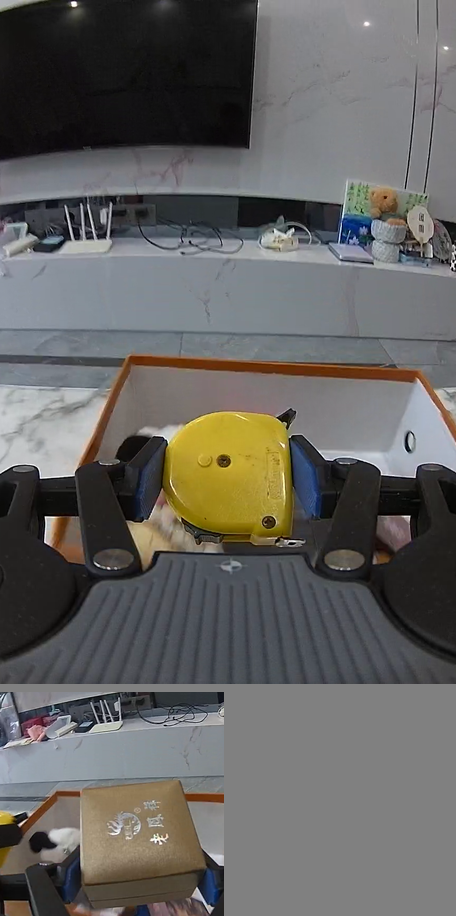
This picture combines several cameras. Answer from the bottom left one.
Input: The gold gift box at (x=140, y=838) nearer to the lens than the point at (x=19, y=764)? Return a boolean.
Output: true
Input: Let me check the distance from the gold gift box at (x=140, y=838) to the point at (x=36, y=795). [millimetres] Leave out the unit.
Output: 1695
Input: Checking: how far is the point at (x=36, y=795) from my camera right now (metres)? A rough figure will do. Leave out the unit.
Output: 1.73
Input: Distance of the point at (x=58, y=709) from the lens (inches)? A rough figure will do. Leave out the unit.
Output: 73
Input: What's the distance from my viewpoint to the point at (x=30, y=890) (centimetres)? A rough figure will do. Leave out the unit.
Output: 8
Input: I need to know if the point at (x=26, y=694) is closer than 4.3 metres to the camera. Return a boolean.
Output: true
